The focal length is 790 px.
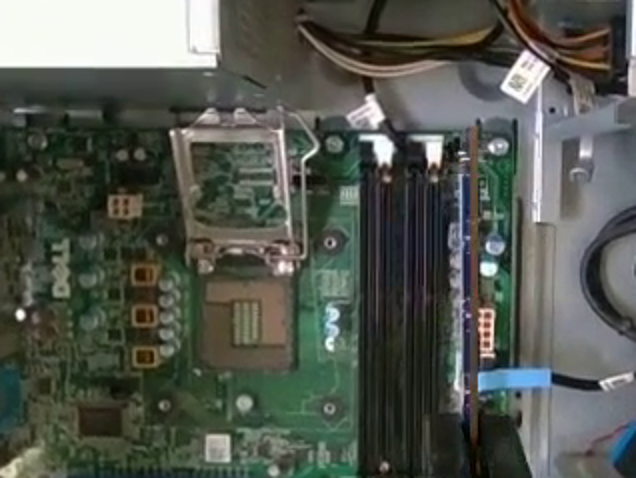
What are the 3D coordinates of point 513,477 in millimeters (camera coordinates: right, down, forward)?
(33, 41, 132)

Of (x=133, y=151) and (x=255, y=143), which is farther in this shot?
(x=133, y=151)

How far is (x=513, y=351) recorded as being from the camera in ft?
1.138

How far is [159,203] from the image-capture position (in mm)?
359

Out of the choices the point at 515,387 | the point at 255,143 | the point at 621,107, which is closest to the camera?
the point at 621,107

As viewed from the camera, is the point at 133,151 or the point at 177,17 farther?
the point at 133,151

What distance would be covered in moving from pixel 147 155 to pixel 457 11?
0.150 meters

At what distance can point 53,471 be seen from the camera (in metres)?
0.378

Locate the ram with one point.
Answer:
[469,281]

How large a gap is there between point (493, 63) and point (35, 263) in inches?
8.70

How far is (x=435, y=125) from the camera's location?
350 mm

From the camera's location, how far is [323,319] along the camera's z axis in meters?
0.354

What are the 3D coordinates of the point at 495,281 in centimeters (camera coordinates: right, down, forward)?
(7.8, 1.8, 34.1)

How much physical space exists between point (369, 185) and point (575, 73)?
0.098m

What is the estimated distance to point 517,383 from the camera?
12.97 inches

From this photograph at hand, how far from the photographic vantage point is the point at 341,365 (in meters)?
0.355

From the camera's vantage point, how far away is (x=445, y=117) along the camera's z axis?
349 mm
